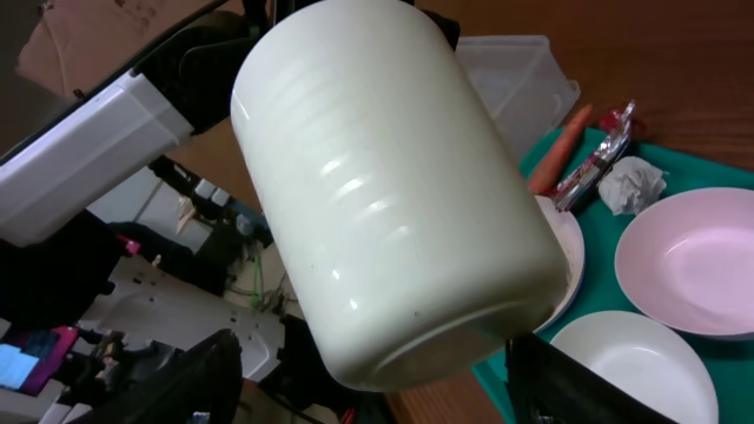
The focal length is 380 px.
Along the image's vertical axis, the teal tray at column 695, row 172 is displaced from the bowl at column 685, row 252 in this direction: up.
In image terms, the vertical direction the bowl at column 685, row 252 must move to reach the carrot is up.
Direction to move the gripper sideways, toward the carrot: right.
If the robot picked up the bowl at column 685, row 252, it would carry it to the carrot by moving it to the left in the frame.
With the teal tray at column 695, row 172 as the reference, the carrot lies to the left in the picture.
